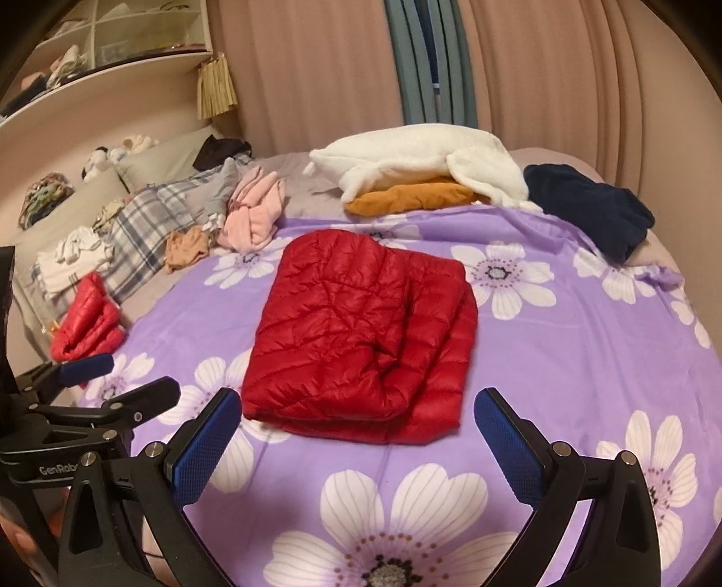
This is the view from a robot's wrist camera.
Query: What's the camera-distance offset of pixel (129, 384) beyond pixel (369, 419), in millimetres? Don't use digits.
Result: One hundred sixty-six millimetres
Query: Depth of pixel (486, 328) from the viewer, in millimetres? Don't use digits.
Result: Three hundred seventy-four millimetres
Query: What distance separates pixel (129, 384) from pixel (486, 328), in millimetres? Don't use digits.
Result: Six hundred thirty-two millimetres
